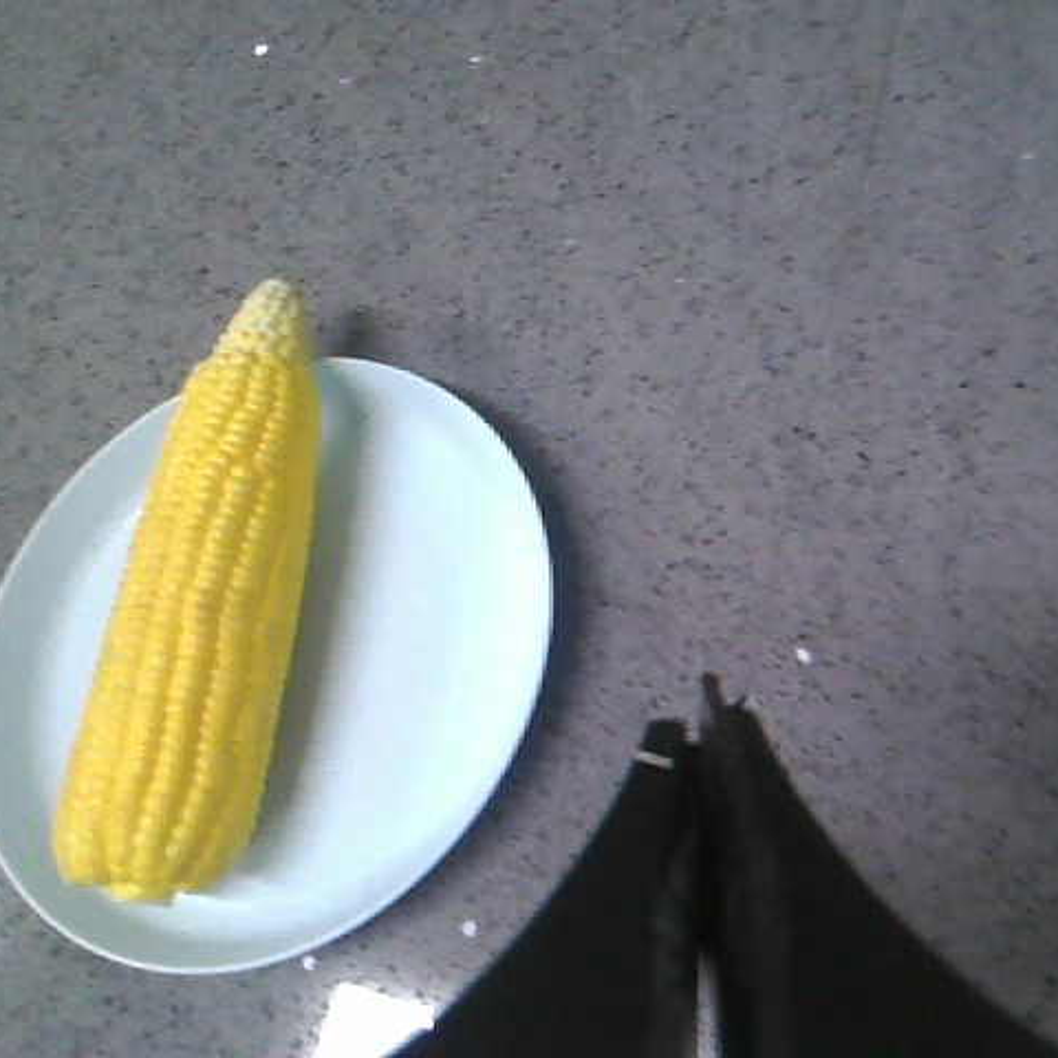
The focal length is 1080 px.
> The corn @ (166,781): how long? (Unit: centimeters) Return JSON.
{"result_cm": 17.7}
